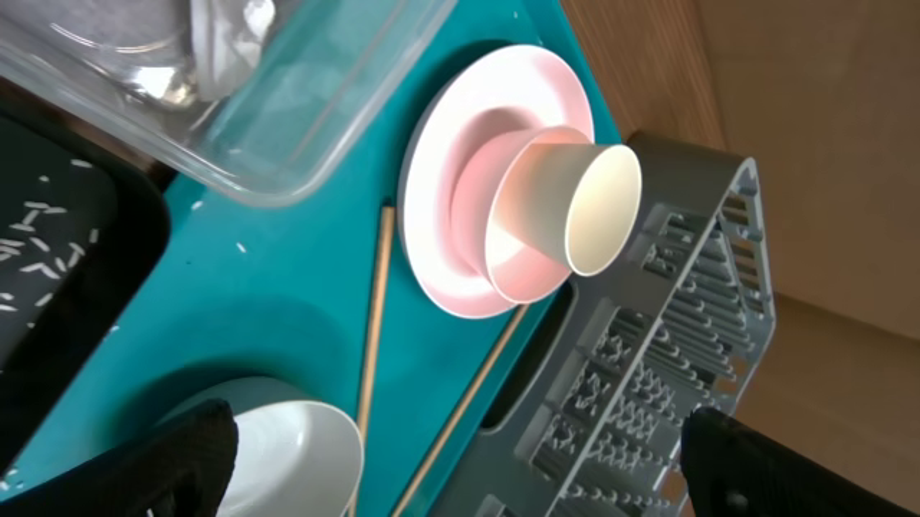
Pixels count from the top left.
<question>How much does the wrist need to advance for the fingertips to be even with the teal tray at pixel (235, 315)?</question>
<answer>13.0 centimeters</answer>
<question>Do we move right or left to line up with the teal tray at pixel (235, 315)?</question>
<answer>left</answer>
